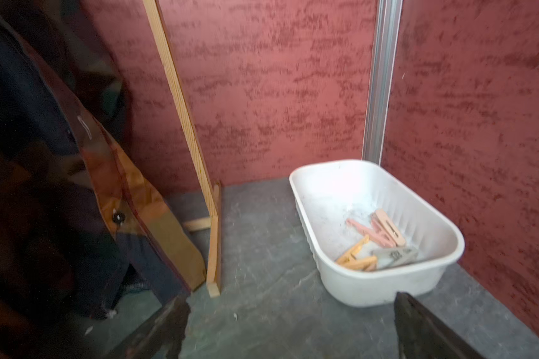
With the pink clothespin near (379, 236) held still, would the gripper need to move right to line up with it? -> Yes.
what's the camera-frame offset from the white tray near (339, 190) to the pink clothespin near (379, 236) (left/right, up/down, forward/back)? Report lengths in centimeters. -> Right by 2.9 cm, down by 5.9 cm, back by 11.9 cm.
